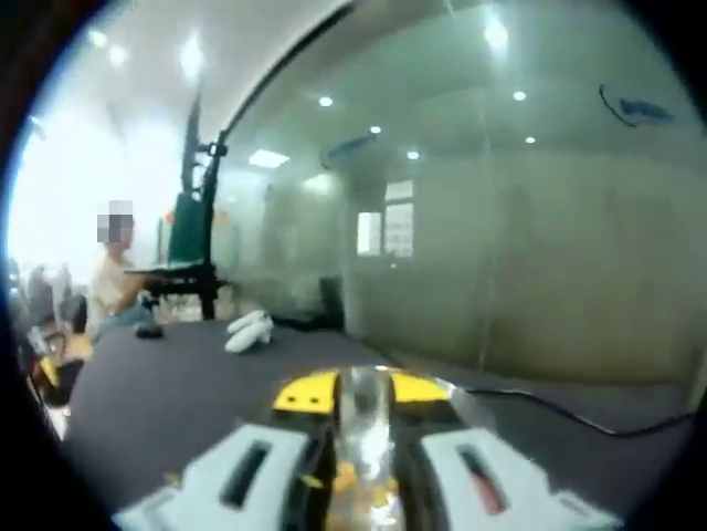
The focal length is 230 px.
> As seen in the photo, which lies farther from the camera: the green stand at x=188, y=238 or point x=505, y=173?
green stand at x=188, y=238
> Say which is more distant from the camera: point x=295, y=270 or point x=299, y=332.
point x=295, y=270
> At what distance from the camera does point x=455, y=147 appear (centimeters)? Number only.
41.3
